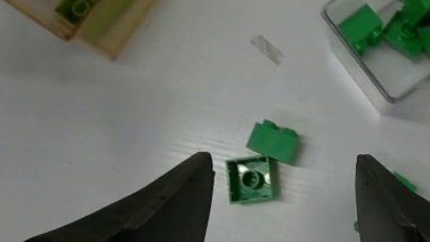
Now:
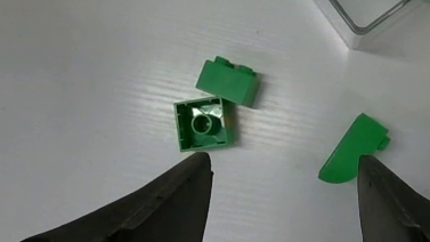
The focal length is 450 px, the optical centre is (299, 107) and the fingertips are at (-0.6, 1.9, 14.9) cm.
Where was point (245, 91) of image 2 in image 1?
[289, 151]
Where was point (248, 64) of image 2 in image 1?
[291, 127]
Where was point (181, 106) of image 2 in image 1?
[231, 163]
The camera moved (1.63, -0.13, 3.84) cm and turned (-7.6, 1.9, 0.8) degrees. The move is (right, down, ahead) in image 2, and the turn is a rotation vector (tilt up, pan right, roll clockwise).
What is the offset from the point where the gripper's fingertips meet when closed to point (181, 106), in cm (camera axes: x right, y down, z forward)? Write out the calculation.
Same point in image 1: (231, 163)
Lens distortion: small
Corrected for the turn = (231, 163) rotated by (7.6, -1.9, -0.8) degrees = (217, 104)
Shift in x = 217 - 181 = 36 px
Pixels from centre = 217 - 299 = -82 px
Depth = (focal length · move right - pixels from centre · move ahead) / shift = (450 · 1.63 - (-82) · 3.84) / 36 = (733.5 - (-314.88)) / 36 = 1048.38 / 36 = 29.1 cm
Right of the camera = (x - centre x) · depth / focal length = (181 - 299) · 29.1 / 450 = -7.6 cm
Down from the camera = (y - centre y) · depth / focal length = (106 - 107) · 29.1 / 450 = -0.1 cm
Offset = (right, down, depth) - fingertips = (-7.6, -0.1, 29.1) - (-0.6, 1.9, 14.9) = (-7.0, -2.0, 14.2) cm
Is that point where the fingertips would close? no
